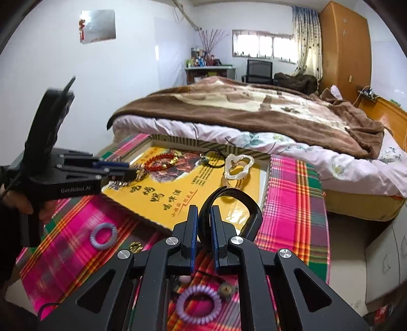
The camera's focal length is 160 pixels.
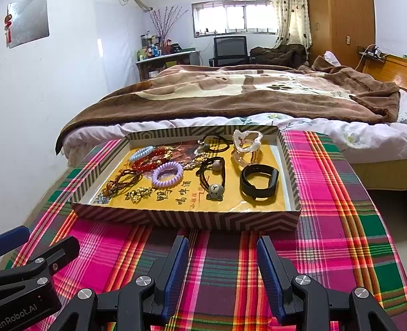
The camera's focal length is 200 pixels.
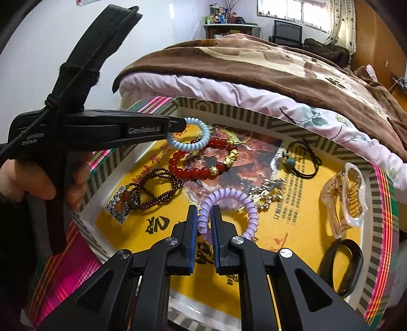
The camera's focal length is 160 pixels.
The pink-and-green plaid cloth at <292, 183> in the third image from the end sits 28.8 cm from the camera.
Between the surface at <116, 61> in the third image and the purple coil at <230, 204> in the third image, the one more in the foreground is the purple coil at <230, 204> in the third image.
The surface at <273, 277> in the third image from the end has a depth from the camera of 6.1 cm.
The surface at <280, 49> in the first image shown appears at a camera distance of 176.3 cm.
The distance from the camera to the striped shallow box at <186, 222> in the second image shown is 22.4 cm.
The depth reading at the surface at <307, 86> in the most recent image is 42.3 cm.
